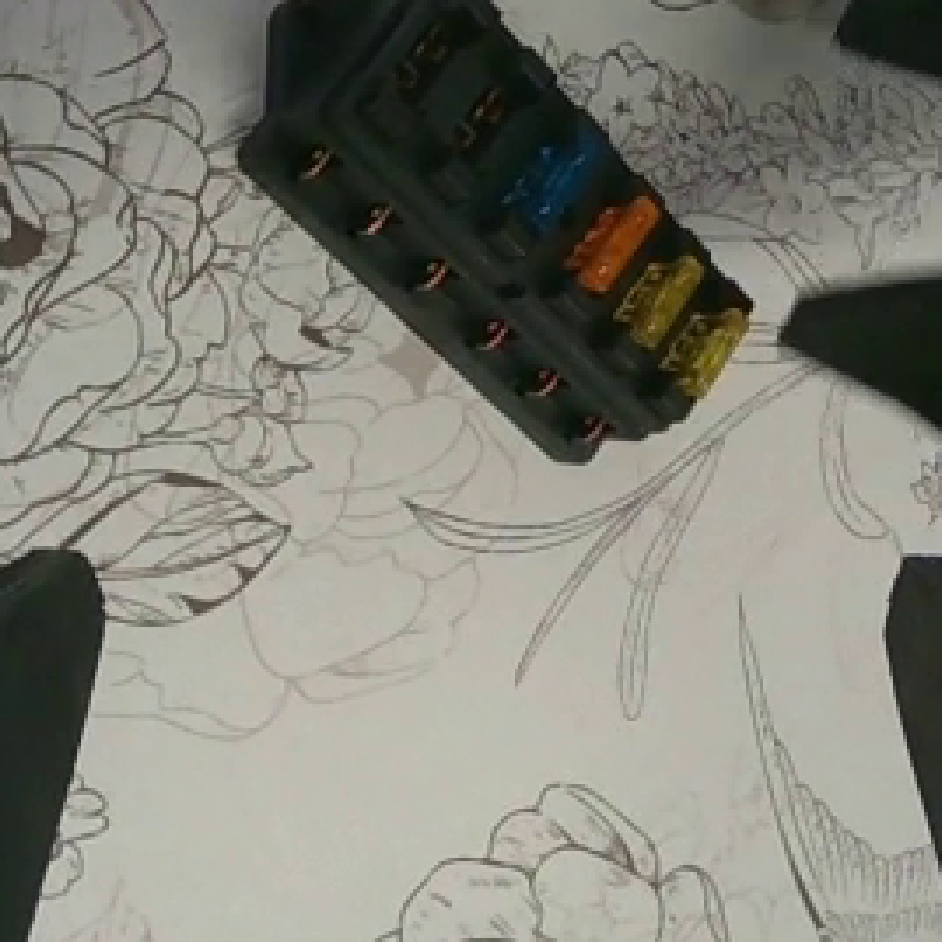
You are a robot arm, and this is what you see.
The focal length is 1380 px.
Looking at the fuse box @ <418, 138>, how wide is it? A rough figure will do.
The fuse box @ <418, 138> has a width of 50 mm.
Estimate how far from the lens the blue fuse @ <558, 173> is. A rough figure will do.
The range from the camera to the blue fuse @ <558, 173> is 239 mm.
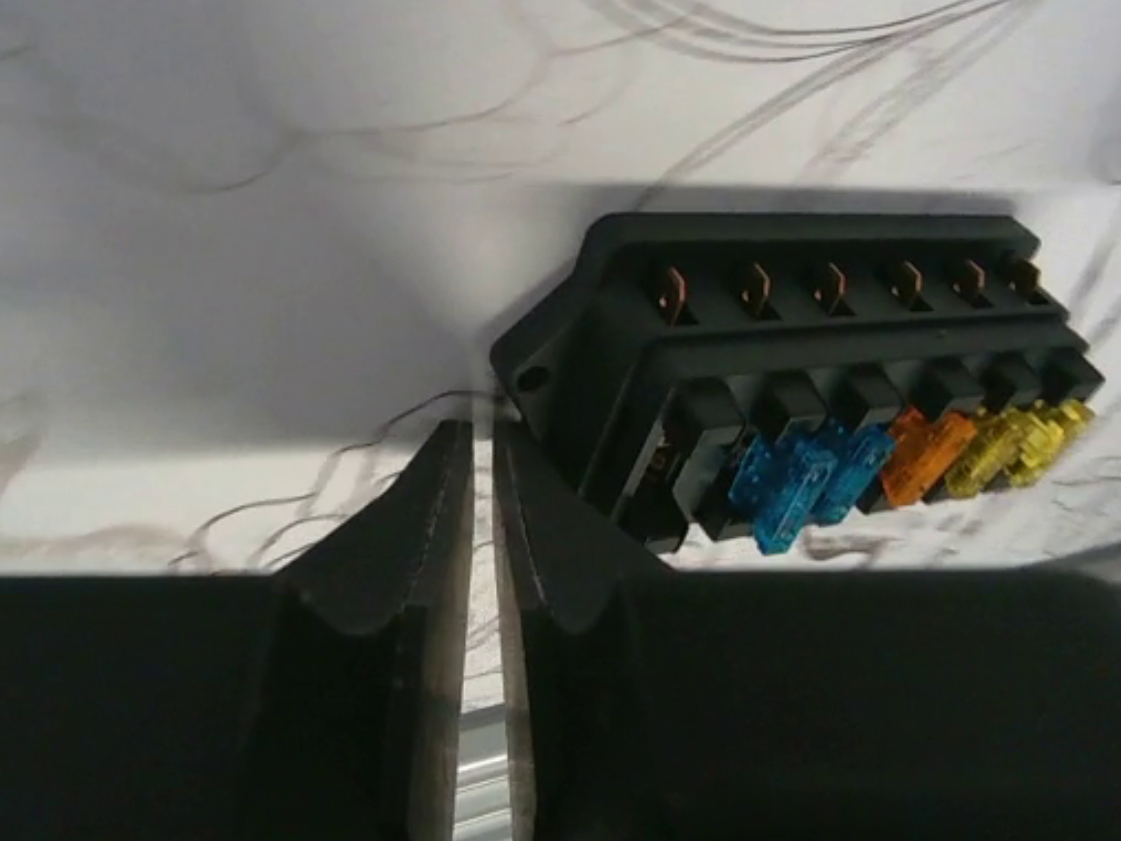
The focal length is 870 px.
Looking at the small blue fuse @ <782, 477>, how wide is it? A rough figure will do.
The small blue fuse @ <782, 477> has a width of 12 mm.
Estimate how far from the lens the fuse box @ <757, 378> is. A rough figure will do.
The range from the camera to the fuse box @ <757, 378> is 124 mm.
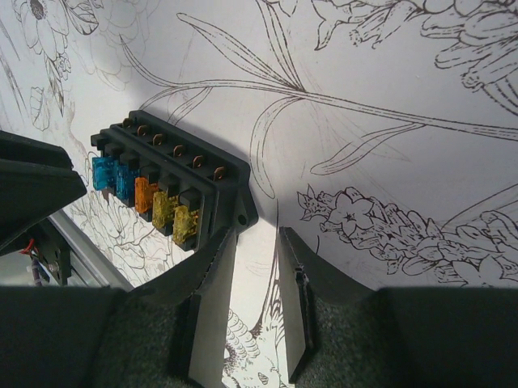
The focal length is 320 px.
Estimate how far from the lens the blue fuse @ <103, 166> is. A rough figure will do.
The range from the camera to the blue fuse @ <103, 166> is 171 mm.
